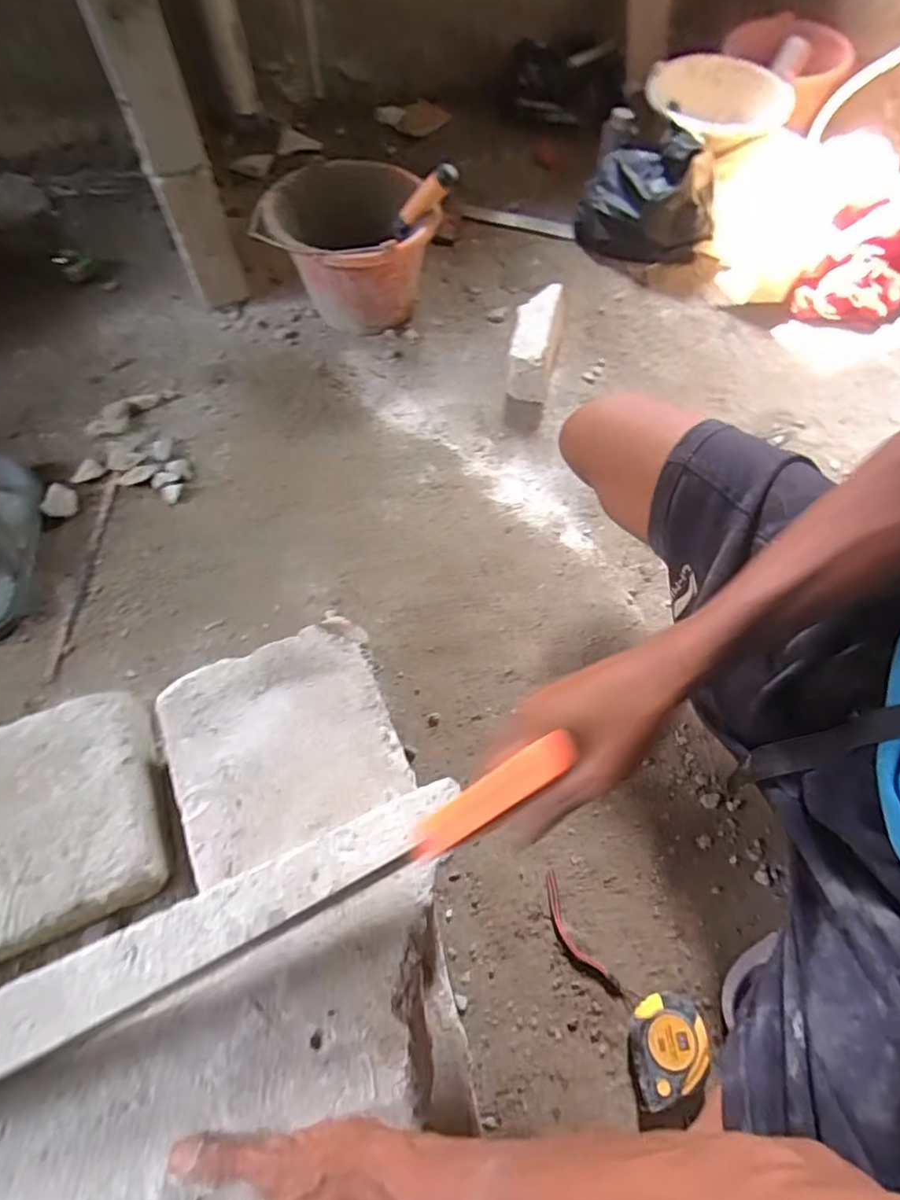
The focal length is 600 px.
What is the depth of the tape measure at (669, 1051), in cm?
51.6
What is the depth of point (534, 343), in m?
0.876
